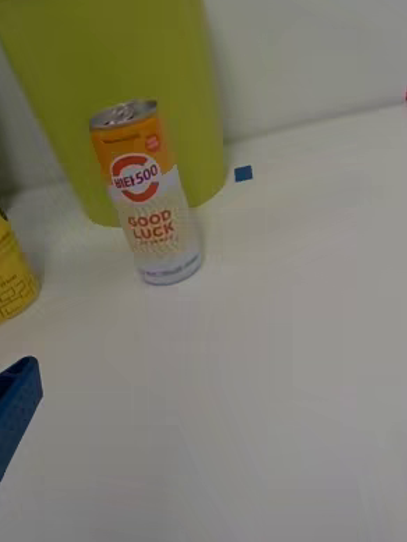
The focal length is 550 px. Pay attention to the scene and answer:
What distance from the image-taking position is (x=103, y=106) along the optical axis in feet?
1.51

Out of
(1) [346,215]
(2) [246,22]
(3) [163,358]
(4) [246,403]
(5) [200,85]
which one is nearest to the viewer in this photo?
(4) [246,403]

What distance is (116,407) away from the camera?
0.34 m

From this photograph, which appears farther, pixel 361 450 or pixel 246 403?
pixel 246 403

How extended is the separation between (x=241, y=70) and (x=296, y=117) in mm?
91

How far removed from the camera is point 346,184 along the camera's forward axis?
0.50 metres

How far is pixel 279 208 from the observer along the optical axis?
0.49 meters

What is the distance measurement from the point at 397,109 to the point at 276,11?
188 millimetres

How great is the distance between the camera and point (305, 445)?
0.28 m

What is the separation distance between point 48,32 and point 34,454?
0.31 meters

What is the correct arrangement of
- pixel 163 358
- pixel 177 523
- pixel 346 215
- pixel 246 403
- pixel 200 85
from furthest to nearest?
pixel 200 85, pixel 346 215, pixel 163 358, pixel 246 403, pixel 177 523

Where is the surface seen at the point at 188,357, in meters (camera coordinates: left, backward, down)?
(0.009, -0.355, 0.054)

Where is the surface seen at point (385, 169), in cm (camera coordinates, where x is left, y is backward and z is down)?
(-17.5, -50.8, -9.8)

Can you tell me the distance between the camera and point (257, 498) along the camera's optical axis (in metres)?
0.26

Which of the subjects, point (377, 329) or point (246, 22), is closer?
point (377, 329)

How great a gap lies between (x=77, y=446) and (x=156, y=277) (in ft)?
0.48

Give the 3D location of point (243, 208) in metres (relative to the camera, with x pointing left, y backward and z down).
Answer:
(-0.038, -0.511, -0.060)

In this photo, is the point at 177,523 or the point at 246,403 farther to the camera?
the point at 246,403

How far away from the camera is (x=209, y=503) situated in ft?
0.88

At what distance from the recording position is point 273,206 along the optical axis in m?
0.50

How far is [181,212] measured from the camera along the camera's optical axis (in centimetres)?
40.8

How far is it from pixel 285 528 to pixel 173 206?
227 millimetres

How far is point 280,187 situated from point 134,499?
13.09 inches
